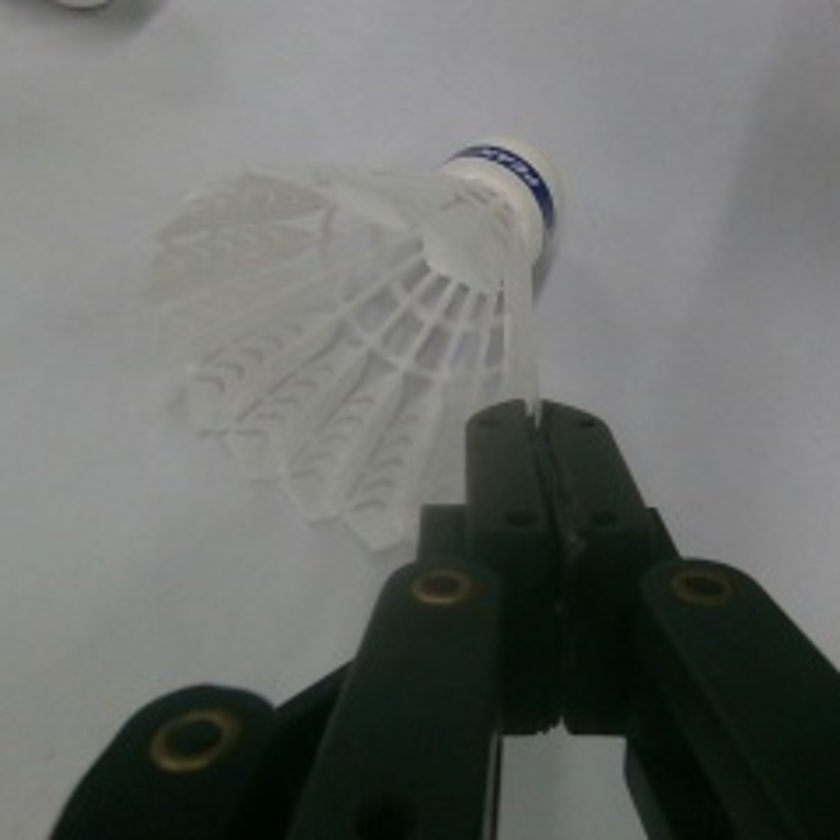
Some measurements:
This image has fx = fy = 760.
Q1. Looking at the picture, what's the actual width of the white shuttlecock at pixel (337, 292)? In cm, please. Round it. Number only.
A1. 6

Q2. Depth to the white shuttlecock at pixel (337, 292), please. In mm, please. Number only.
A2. 133

